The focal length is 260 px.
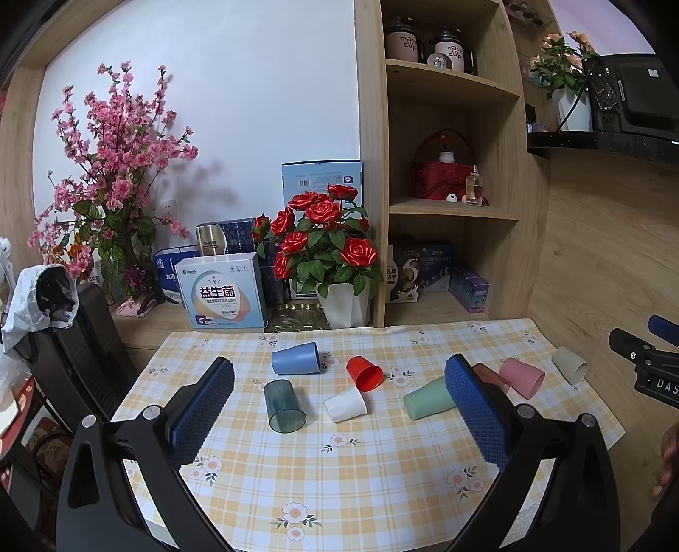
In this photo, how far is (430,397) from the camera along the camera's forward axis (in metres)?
0.44

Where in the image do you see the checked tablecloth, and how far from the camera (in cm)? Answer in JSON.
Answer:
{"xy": [340, 476], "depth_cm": 34.9}

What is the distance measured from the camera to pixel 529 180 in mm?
575

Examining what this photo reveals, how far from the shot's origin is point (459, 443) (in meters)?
0.39

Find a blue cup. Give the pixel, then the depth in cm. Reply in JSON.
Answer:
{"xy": [296, 358], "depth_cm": 56.7}

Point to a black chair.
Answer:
(72,340)

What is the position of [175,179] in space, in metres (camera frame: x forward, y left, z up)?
(0.885, 0.682, 0.431)

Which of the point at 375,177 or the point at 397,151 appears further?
the point at 397,151

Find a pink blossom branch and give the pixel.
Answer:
[106,170]

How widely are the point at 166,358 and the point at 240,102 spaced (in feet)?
3.07

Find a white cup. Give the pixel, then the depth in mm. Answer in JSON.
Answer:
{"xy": [346, 404], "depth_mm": 447}

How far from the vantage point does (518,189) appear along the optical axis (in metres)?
0.60

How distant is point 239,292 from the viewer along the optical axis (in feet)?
2.54

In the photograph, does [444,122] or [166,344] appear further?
[444,122]

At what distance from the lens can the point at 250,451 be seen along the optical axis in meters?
0.39

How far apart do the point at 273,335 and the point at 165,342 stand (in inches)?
14.58

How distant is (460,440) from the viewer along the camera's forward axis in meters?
0.39

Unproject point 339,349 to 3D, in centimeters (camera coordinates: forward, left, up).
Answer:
(68.2, -0.4, -17.9)

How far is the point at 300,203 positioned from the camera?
2.004ft

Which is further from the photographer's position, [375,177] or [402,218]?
[402,218]

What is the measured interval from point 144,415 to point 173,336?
32.59 inches

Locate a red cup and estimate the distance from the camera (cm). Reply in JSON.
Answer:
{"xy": [364, 373], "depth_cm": 54.7}

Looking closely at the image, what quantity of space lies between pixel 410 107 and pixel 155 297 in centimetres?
131.8
